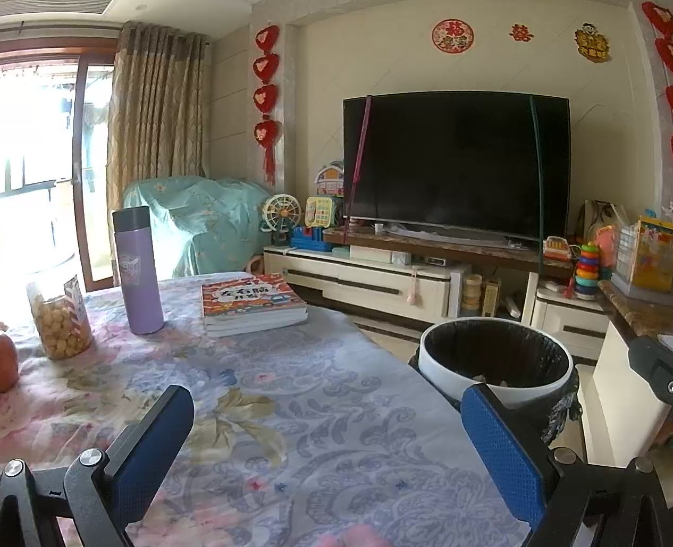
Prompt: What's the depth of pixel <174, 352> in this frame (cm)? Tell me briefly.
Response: In camera coordinates, pixel <174, 352> has a depth of 39.4 centimeters.

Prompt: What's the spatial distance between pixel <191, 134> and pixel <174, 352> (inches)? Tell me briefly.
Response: The segment joining pixel <191, 134> and pixel <174, 352> has a length of 101.3 inches.

